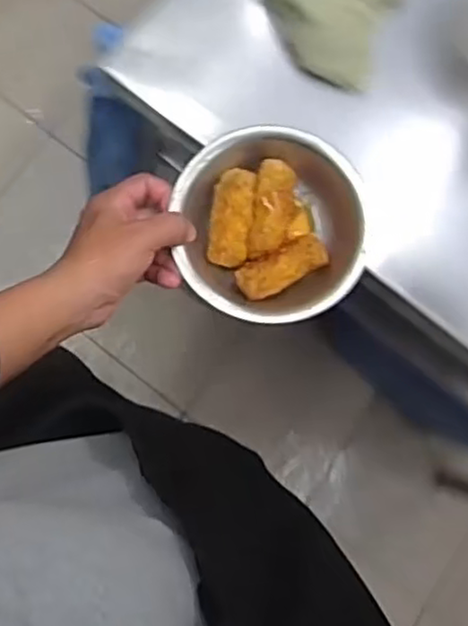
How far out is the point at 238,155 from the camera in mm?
551

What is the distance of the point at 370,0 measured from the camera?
65.7 cm

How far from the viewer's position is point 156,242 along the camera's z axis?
496 mm

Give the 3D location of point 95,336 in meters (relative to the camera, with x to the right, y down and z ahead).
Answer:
(-0.307, 0.047, 1.478)

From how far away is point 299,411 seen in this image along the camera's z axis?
1529mm

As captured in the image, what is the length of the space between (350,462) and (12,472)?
1218 mm

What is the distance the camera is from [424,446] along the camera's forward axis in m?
1.476

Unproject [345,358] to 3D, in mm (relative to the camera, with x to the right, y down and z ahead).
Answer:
(223, 85, 1490)

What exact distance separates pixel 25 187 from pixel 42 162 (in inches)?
2.68

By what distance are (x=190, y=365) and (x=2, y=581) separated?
4.352 feet

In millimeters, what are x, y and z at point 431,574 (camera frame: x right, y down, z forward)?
(359, 477, 1446)

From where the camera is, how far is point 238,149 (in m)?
0.550

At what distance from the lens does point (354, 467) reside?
59.72 inches

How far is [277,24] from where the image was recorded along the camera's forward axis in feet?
2.107

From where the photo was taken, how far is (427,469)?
148.1 centimetres
